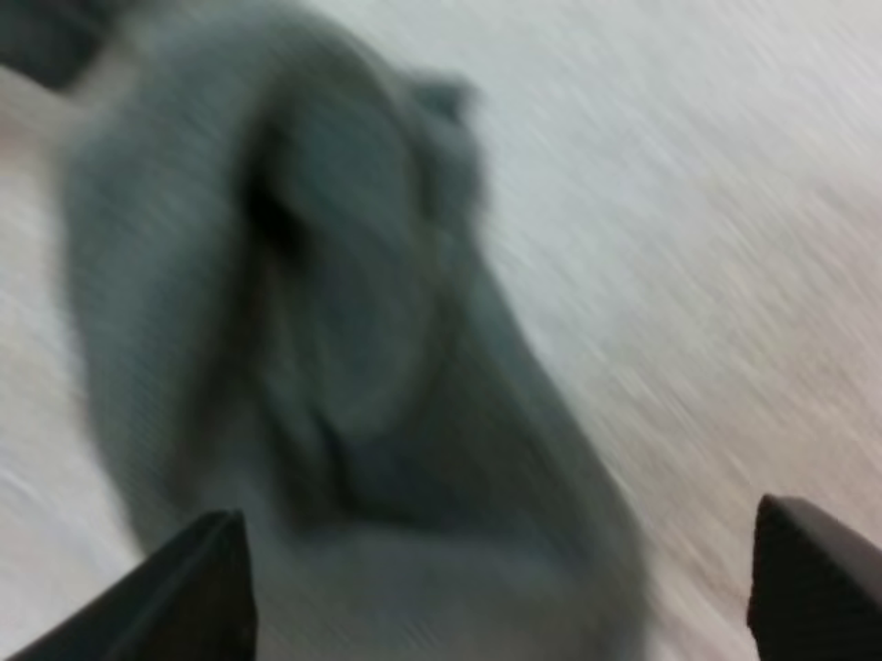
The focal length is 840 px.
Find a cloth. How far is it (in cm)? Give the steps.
Location: (359, 346)
Opposite edges: (95, 447), (501, 292)
Size in pixels = sqrt((501 - 95)^2 + (447 - 292)^2) = 435 px
Actual size: about 14.7 cm
Distance = focal length * actual size / size in pixels = 840 * 14.7 / 435 = 28.4 cm
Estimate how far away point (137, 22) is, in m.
0.294
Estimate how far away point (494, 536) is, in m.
0.267
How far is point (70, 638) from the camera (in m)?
0.074
